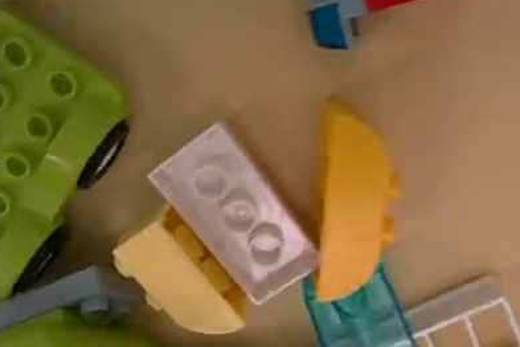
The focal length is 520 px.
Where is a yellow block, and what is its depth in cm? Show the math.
Pixel: (185, 284)
Opposite edges: (140, 232), (224, 332)
Span in pixels = sqrt((224 - 140)^2 + (332 - 232)^2) = 131 px
Physical span: about 4.6 cm
Depth = focal length * physical span / span in pixels = 520 * 4.6 / 131 = 18.3 cm
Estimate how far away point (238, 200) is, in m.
0.18
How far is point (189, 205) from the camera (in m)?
0.18
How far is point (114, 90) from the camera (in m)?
0.17
